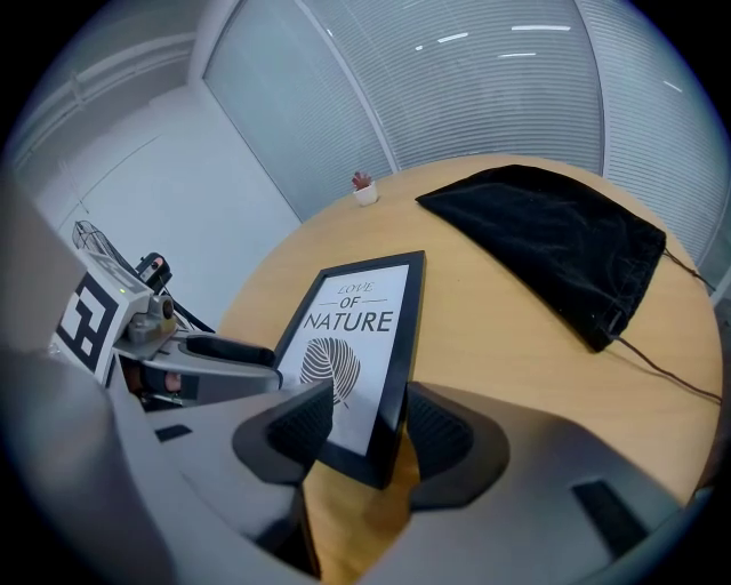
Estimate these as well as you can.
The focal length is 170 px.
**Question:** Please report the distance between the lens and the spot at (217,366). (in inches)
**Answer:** 3.6 inches

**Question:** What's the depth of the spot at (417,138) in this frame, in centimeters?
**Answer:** 68.1 centimeters

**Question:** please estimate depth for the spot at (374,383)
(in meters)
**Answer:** 0.117 meters

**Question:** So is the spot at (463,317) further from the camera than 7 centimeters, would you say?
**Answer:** Yes

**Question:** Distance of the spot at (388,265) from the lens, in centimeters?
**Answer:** 20.0 centimeters

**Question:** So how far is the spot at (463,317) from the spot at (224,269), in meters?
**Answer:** 1.788 meters

